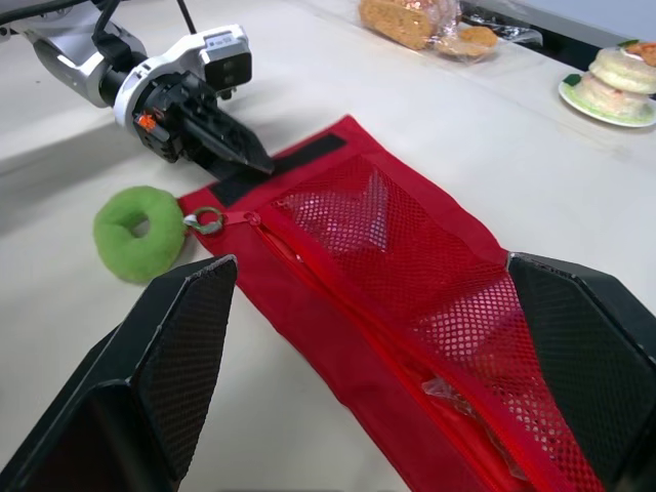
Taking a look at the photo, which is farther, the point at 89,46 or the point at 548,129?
the point at 548,129

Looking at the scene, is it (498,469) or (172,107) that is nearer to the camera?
(498,469)

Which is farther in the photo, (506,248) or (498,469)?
(506,248)

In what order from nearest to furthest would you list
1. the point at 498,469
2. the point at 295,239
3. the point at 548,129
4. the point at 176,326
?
the point at 176,326, the point at 498,469, the point at 295,239, the point at 548,129

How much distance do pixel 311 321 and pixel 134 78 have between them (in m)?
0.213

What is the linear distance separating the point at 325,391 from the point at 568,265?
0.541ft

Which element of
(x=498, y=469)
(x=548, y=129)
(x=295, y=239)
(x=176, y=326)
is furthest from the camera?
(x=548, y=129)

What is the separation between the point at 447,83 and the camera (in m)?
0.496

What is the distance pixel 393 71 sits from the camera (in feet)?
1.660

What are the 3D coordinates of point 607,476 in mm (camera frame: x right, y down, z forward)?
(45, 38, 65)

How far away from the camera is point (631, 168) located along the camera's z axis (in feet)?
1.342

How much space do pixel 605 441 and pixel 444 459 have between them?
5.85 inches

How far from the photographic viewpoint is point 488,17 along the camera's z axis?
0.610 m

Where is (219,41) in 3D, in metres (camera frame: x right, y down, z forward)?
(-0.087, -0.159, 0.314)

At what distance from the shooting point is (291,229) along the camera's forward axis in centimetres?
28.4

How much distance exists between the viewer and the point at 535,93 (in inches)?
19.92

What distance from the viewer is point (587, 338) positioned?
0.070 m

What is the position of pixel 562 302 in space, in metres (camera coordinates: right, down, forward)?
(0.046, 0.012, 0.078)

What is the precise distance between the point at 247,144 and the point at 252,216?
0.180ft

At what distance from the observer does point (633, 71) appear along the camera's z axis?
1.433 ft

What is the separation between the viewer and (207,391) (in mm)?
78

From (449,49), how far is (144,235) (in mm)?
457

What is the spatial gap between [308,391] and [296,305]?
53mm
